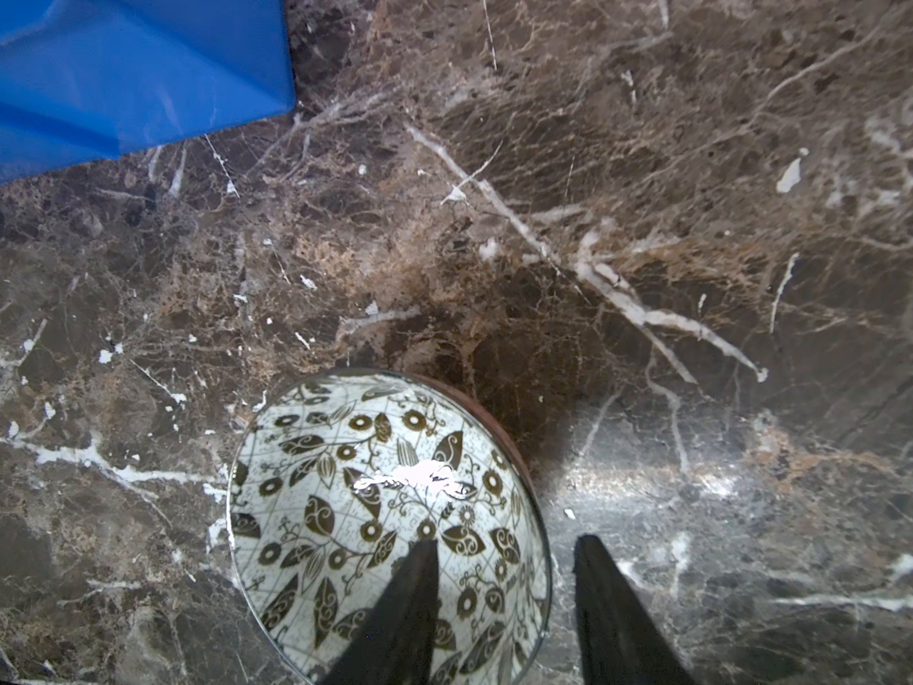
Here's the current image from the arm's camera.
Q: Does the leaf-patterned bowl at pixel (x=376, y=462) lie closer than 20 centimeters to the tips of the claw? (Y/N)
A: Y.
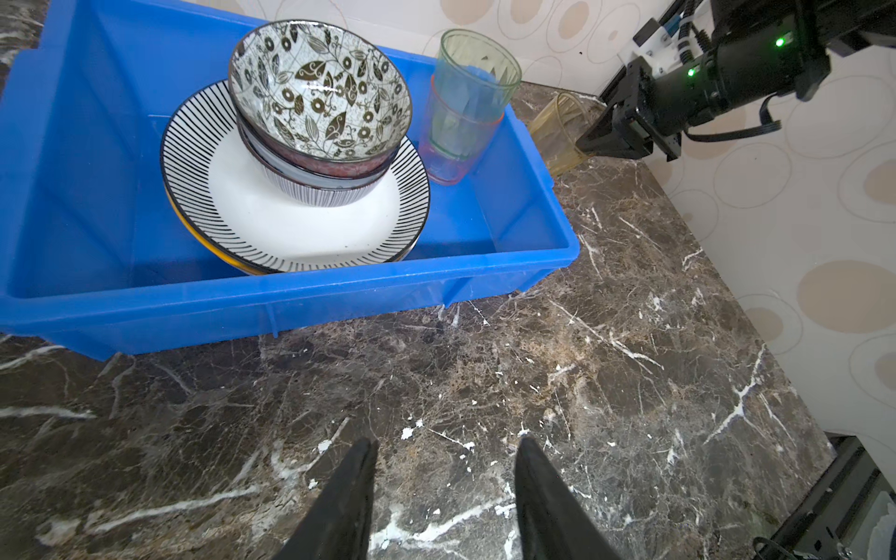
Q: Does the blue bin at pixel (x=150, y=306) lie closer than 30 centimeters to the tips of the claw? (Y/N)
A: Y.
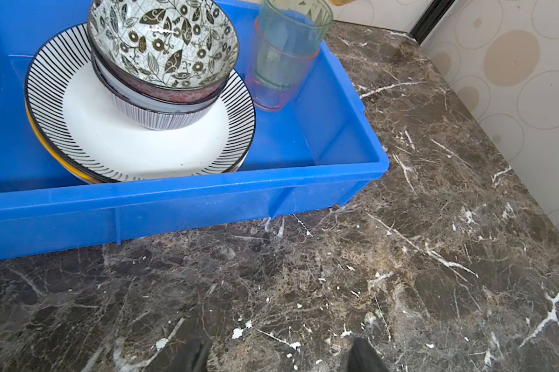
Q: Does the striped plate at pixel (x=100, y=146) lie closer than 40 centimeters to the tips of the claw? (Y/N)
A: Y.
